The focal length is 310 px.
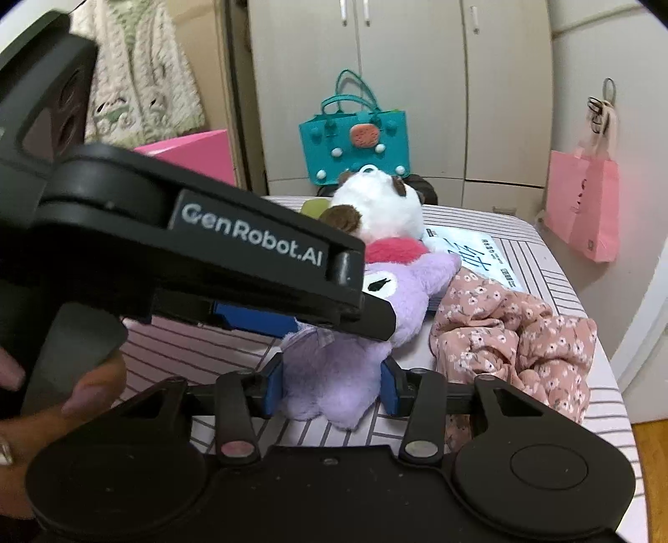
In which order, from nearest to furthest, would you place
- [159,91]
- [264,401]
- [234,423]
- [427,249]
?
[234,423] → [264,401] → [427,249] → [159,91]

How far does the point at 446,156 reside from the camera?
36.06 inches

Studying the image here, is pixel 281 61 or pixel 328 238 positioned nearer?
pixel 328 238

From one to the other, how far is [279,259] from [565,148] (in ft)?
3.72

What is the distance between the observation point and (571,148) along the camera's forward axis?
687 millimetres

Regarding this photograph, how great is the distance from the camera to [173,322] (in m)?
0.20

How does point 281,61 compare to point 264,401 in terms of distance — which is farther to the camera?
point 281,61

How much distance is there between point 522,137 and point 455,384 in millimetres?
1101

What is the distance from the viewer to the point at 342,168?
0.82m

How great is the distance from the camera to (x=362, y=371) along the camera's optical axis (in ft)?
0.41

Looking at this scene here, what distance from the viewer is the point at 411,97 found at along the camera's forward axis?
819mm

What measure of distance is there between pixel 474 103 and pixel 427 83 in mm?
170

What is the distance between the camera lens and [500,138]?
0.84 metres

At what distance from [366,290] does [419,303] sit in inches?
1.06

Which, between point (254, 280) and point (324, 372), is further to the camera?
point (324, 372)

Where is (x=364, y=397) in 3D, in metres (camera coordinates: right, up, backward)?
(0.015, -0.045, -0.124)

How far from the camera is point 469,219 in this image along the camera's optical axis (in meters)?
0.32

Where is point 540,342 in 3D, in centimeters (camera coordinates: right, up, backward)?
(9.8, -2.4, -11.8)

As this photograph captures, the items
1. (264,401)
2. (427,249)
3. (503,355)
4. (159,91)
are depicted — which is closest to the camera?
(264,401)

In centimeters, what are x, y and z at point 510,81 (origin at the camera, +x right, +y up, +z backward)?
(59.6, 68.4, -71.7)

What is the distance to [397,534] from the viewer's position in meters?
0.04

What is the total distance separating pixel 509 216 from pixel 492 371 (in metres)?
0.29

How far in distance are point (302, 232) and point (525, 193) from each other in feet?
3.88
